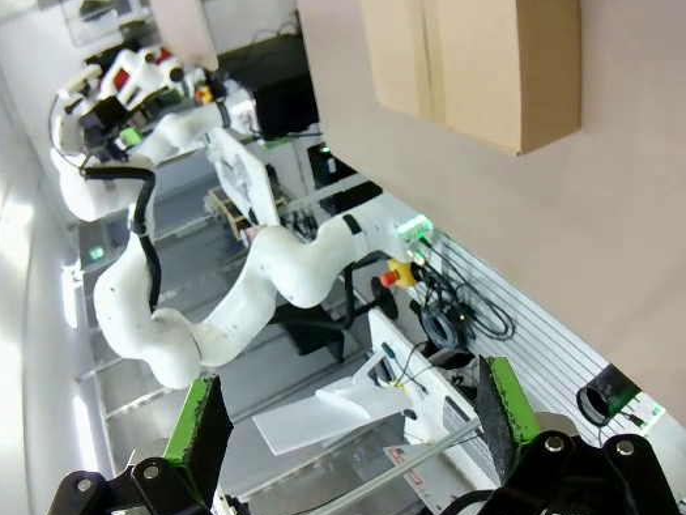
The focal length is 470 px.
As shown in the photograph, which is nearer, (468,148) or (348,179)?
(468,148)

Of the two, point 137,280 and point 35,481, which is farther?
point 35,481

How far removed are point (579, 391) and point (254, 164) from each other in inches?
68.05

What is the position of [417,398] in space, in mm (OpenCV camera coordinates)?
(216, 404, 1325)

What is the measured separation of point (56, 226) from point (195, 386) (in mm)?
6615

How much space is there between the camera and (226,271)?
527.2 centimetres

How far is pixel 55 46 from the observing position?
491.9 centimetres

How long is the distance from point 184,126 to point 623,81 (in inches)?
74.81

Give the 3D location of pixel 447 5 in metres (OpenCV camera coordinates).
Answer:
(0.102, -0.243, 0.411)

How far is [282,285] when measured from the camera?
3.242ft

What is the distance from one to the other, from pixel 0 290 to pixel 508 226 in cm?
355.4

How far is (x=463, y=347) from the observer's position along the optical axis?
1176 millimetres

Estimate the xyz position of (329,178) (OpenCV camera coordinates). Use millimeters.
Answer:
(-64, -394, 2355)

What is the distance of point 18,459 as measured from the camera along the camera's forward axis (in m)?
2.029

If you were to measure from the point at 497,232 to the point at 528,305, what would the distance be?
0.301 m

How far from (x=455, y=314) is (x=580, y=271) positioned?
0.587m

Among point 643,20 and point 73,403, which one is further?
point 73,403

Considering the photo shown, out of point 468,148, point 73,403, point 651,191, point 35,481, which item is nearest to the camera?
point 651,191

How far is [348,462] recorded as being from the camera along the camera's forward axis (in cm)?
349.7

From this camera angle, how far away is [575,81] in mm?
426

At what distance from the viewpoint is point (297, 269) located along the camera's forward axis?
0.974 metres

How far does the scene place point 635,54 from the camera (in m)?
0.357

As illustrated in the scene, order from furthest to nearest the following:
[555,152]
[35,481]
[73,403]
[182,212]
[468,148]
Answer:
1. [182,212]
2. [73,403]
3. [35,481]
4. [468,148]
5. [555,152]
